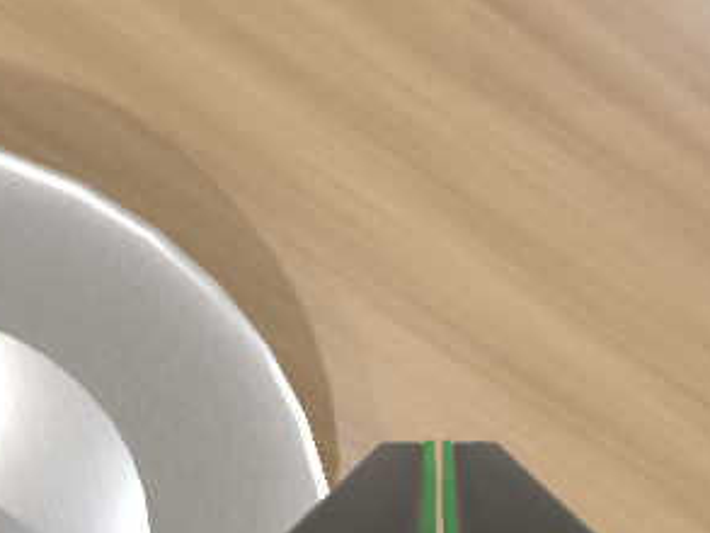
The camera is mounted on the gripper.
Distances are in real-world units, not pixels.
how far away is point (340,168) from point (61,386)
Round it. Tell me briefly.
About 7 centimetres.
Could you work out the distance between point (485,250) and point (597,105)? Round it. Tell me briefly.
About 4 centimetres apart.
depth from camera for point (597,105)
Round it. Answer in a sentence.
The depth is 20 centimetres.
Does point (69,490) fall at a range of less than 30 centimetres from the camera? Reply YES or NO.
YES
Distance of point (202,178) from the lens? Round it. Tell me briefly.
Approximately 20 centimetres.
